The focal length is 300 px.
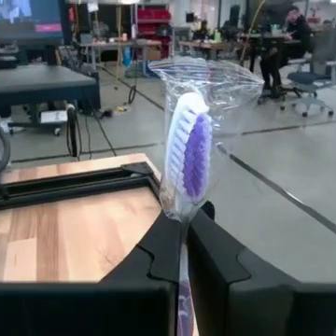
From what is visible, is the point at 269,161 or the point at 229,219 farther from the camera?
the point at 269,161

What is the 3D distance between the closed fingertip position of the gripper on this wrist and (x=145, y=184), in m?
0.537

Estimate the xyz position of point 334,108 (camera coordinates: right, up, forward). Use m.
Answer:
(2.450, 0.888, 4.554)

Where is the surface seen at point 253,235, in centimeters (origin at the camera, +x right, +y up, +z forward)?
(51.9, -41.4, 187.0)

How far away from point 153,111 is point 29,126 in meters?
1.650

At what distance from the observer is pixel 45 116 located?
10.899 ft

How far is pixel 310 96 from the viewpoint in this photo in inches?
180.61

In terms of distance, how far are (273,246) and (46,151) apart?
2.146m

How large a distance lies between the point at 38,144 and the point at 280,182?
7.522 feet

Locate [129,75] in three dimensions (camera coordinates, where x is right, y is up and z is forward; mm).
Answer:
(-749, 1777, 5753)

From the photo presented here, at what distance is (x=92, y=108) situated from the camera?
12.772ft

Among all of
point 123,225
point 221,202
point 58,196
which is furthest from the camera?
point 221,202

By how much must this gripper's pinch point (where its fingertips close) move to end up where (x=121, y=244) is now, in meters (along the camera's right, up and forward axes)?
(-0.079, -0.103, 0.366)

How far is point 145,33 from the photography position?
5.374 meters

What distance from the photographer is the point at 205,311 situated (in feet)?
0.246

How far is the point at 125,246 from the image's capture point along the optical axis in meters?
0.474

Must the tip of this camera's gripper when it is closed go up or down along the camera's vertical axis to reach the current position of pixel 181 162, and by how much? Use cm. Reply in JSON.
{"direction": "up", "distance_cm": 2.0}

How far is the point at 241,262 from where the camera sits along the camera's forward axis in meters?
0.067

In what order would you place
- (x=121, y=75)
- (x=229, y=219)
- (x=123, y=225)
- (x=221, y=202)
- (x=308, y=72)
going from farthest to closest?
1. (x=121, y=75)
2. (x=308, y=72)
3. (x=221, y=202)
4. (x=229, y=219)
5. (x=123, y=225)

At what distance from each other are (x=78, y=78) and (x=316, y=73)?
150.09 inches

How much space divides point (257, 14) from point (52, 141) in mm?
3282

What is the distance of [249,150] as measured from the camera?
3.066 metres

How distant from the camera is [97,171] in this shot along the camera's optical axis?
666 mm

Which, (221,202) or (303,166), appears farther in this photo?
(303,166)

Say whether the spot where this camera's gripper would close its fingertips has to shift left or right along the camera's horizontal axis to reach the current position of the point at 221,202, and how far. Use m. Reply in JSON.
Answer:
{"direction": "right", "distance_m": 0.375}

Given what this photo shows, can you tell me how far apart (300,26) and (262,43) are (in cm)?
51.9
